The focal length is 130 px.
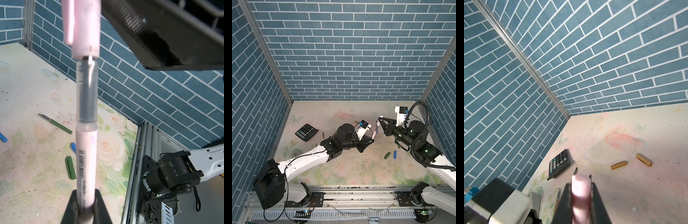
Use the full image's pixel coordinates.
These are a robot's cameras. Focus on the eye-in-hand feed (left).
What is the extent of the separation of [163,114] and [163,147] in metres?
0.142

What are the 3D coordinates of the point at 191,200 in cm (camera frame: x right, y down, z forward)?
(27.5, 29.5, 49.5)

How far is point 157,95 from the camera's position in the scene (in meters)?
0.614

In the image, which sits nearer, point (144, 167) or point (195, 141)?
point (144, 167)

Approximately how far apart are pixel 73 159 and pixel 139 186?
22.3 centimetres

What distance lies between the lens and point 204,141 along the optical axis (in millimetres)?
672

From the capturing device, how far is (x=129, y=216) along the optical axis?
13.13 inches

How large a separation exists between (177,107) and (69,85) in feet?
1.591

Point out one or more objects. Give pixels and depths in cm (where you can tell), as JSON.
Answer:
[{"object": "green pen", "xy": [58, 124], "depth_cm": 38.0}, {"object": "pink cap", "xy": [85, 29]}]

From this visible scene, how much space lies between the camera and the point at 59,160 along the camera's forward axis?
1.037 ft

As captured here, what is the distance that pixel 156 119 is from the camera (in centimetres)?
67.4

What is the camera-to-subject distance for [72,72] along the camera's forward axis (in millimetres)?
654

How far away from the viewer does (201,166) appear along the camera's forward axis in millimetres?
324

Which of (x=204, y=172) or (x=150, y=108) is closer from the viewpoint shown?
(x=204, y=172)

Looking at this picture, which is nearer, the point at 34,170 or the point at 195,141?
the point at 34,170

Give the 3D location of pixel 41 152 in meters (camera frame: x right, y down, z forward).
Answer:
(-0.191, 0.102, 0.301)

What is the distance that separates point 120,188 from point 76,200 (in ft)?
1.116

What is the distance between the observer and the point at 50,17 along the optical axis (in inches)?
21.70
